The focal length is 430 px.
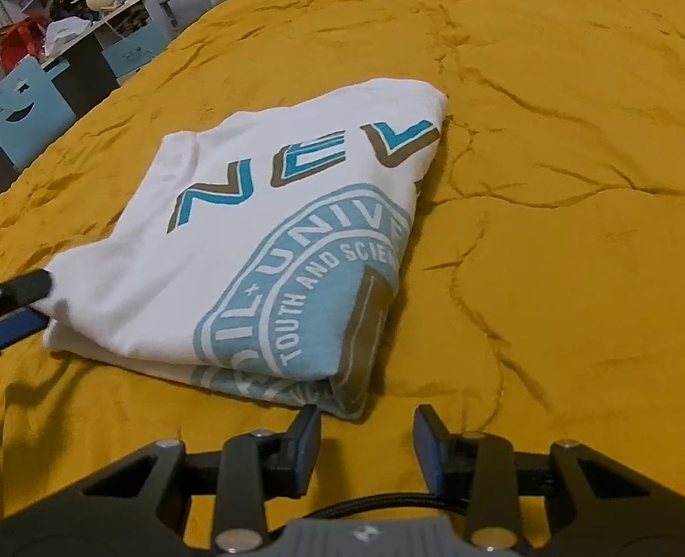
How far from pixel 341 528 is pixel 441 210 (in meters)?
0.235

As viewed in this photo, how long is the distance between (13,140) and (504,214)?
208.6 centimetres

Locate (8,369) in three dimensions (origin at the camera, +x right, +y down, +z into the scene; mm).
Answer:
(-287, 70, 285)

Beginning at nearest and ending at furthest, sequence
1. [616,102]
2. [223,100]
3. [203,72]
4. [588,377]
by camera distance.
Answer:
[588,377] < [616,102] < [223,100] < [203,72]

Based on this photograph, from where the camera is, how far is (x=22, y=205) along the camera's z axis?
57.9 centimetres

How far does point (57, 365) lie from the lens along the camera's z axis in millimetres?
266

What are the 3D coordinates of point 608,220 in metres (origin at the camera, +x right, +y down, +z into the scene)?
(0.156, -0.037, 0.221)

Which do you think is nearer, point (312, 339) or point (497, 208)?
point (312, 339)

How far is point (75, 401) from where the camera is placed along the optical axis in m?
0.238

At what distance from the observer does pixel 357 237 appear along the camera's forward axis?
220mm

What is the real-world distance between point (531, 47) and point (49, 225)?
24.99 inches

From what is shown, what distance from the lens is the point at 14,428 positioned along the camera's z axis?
0.753 ft

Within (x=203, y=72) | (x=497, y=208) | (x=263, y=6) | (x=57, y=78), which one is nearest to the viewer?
(x=497, y=208)

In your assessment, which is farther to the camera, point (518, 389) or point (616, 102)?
point (616, 102)

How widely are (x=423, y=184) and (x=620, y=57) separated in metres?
0.301

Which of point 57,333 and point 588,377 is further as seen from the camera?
point 57,333

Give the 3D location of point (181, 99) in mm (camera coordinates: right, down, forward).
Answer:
(-266, -297, 640)

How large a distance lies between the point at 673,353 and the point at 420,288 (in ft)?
0.449

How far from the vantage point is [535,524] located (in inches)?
4.91

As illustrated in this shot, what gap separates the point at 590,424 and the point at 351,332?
0.364 ft

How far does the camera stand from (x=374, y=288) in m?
0.203

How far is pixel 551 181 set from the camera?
0.848 ft

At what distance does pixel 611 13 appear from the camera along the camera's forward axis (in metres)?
0.452
